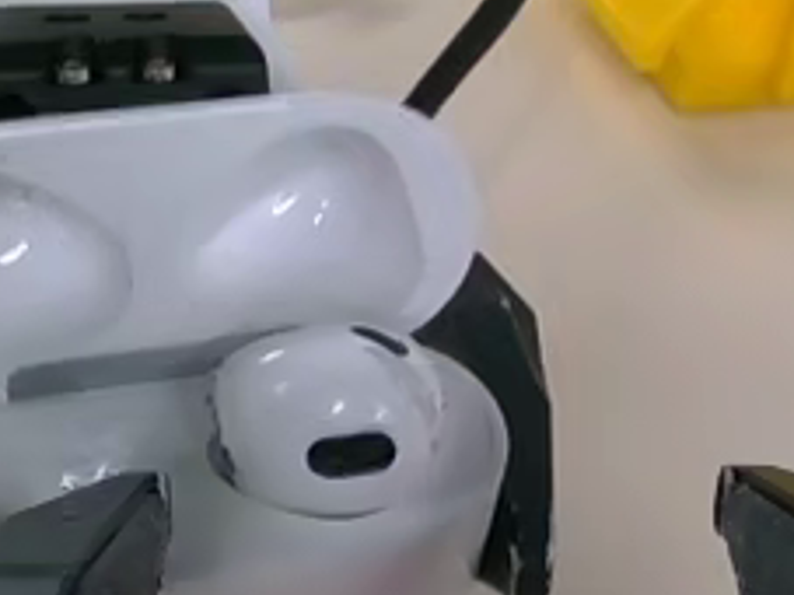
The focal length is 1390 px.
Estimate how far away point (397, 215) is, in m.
0.113
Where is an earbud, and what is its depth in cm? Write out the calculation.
Location: (323, 411)
Endpoints: (215, 421), (438, 421)
Apparent span = 438 - 215 = 223 px
Physical span: about 1.8 cm
Distance = focal length * physical span / apparent span = 1390 * 1.8 / 223 = 11.2 cm
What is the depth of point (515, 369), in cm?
14.3
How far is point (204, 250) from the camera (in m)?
0.110
